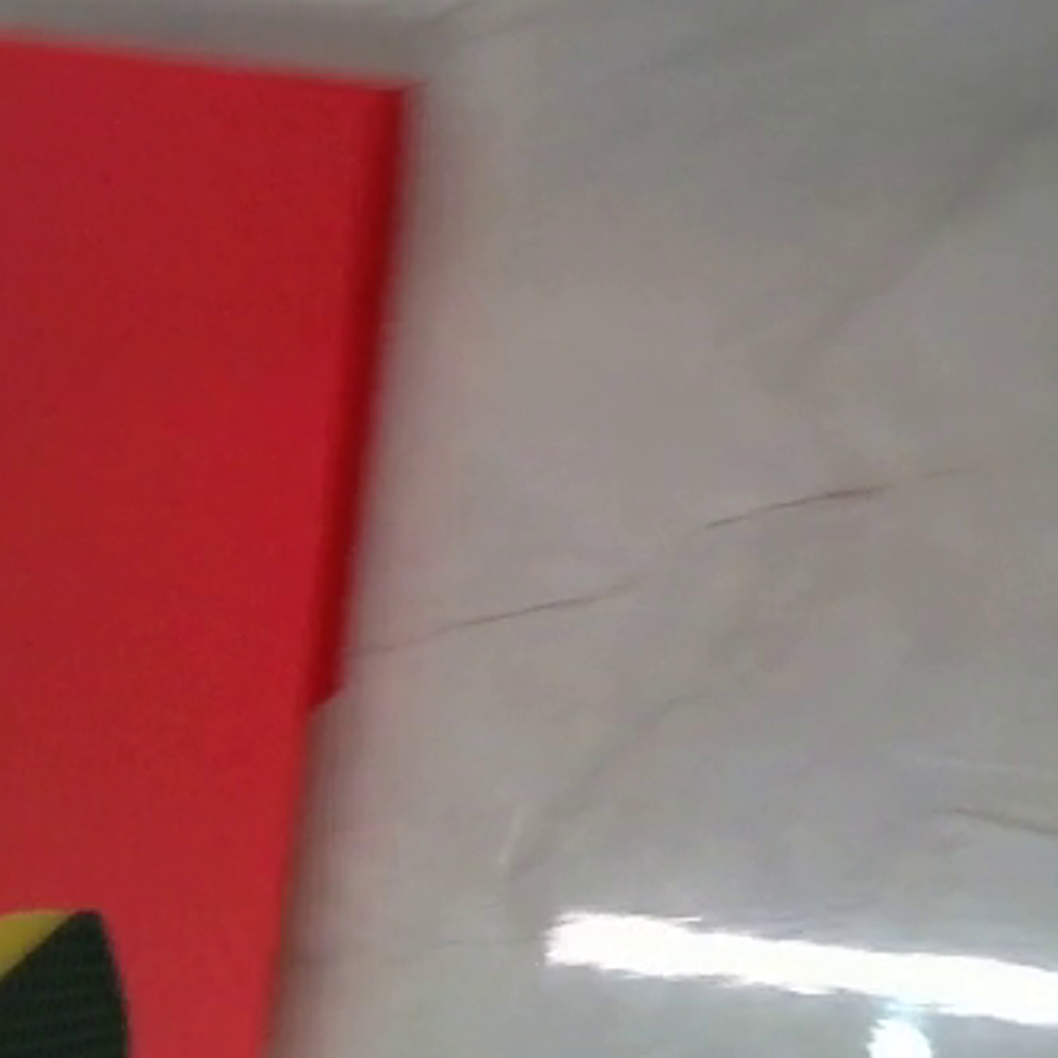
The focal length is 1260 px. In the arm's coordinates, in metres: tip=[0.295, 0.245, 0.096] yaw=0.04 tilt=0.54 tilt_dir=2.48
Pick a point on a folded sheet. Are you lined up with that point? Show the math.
Folded sheet: pixel (135, 559)
Going straight down, the gripper lands at: (879, 684)
Offset right in the picture ≈ -0.124 m
Offset up in the picture ≈ 0.012 m
Picture right, in the arm's axes = (cos(yaw), sin(yaw)) = (cos(0.04), sin(0.04)) = (0.999, 0.040)
Picture up, in the arm's axes = (-sin(yaw), cos(yaw)) = (-0.040, 0.999)
Move = offset right × picture right + offset up × picture up = -0.124 × (0.999, 0.040) + 0.012 × (-0.040, 0.999) = (-0.124, 0.007) m
New position = tip + move = (0.295, 0.245) + (-0.124, 0.007) = (0.171, 0.252) m
Distance to move = √((-0.124)² + 0.007²) = 0.124 m
Lined up (within 0.02 m)? 0.124 ≥ 0.02, so no
